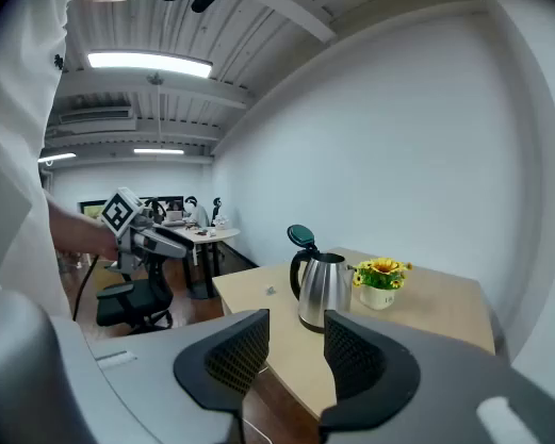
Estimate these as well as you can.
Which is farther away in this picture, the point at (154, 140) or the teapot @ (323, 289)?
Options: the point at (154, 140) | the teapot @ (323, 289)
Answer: the point at (154, 140)
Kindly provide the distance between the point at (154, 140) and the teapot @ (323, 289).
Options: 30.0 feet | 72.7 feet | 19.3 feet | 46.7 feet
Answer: 19.3 feet
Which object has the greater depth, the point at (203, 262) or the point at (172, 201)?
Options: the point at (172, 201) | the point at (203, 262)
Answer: the point at (172, 201)
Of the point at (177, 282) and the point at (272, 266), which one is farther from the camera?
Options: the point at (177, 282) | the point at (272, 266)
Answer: the point at (177, 282)
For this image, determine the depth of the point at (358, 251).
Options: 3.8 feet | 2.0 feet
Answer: 3.8 feet
